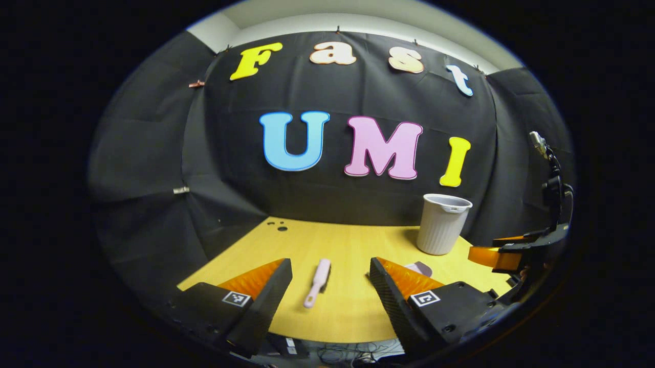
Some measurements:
How far from the camera would you say the bin at (443,224) is? (in meters)
Answer: approx. 0.40 m
Let me know the depth of the surface at (205,216). (in meters)
Answer: approx. 0.59 m
How far is the surface at (378,170) from where the picture was taken? (in meters)
Answer: approx. 0.60 m
What's the distance from my viewpoint to the surface at (218,91)? (in meters)
Answer: approx. 0.53 m
